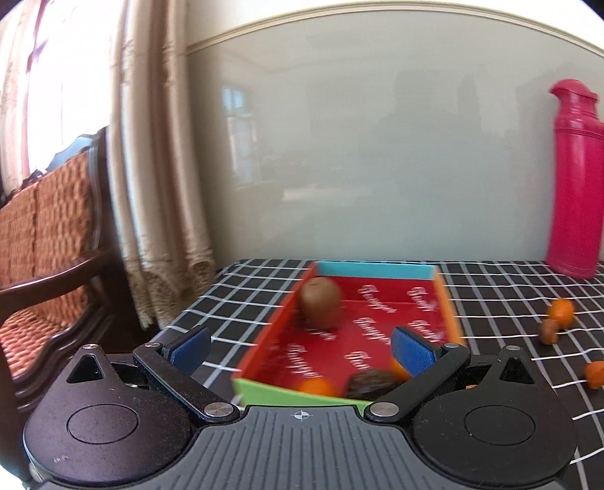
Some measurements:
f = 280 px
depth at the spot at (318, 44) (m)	0.453
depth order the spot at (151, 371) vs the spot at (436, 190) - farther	spot at (436, 190)
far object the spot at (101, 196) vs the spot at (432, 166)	spot at (101, 196)
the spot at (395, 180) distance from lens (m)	0.512
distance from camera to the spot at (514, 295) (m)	0.343
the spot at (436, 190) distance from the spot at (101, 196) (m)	0.767
